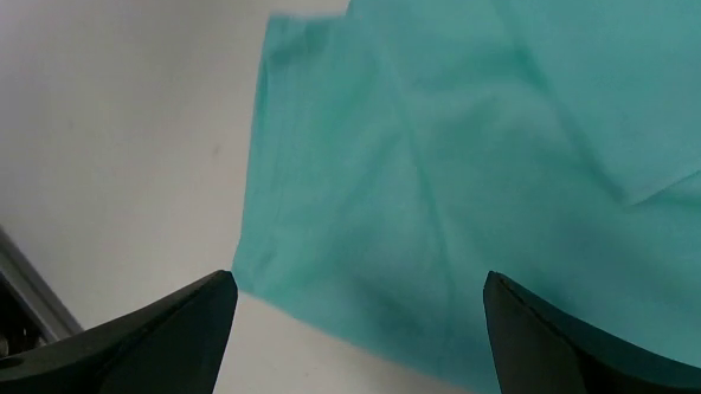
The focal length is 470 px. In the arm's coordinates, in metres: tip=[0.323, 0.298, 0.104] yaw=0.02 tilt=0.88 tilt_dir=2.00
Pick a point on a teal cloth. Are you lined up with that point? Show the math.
Teal cloth: pixel (529, 110)
Spot straight below the gripper: (442, 248)
Offset right in the image ≈ 0.039 m
Offset up in the image ≈ 0.063 m
Image right, in the arm's axes = (cos(yaw), sin(yaw)) = (cos(0.02), sin(0.02)) = (1.000, 0.020)
Image up, in the arm's axes = (-sin(yaw), cos(yaw)) = (-0.020, 1.000)
Move = offset right * image right + offset up * image up = 0.039 * (1.000, 0.020) + 0.063 * (-0.020, 1.000) = (0.038, 0.064) m
Target = tip + move = (0.323, 0.298) + (0.038, 0.064) = (0.361, 0.362) m
Distance to move = sqrt(0.038^2 + 0.064^2) = 0.074 m
Lined up (within 0.02 m)? 0.074 >= 0.02, so no
